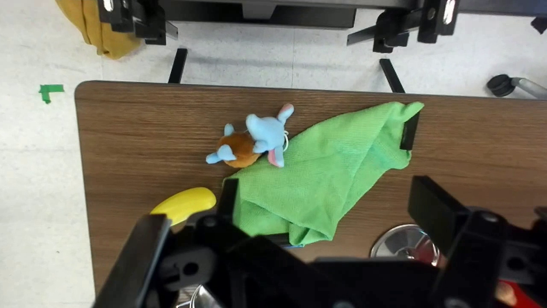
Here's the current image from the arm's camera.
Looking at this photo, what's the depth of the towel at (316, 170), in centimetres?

Its depth is about 37 centimetres.

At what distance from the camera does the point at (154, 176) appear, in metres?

It's 0.38 metres away.

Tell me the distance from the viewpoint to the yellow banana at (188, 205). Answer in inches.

Estimated at 15 inches.

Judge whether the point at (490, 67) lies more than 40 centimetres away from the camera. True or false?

True

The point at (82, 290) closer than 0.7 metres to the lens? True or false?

False

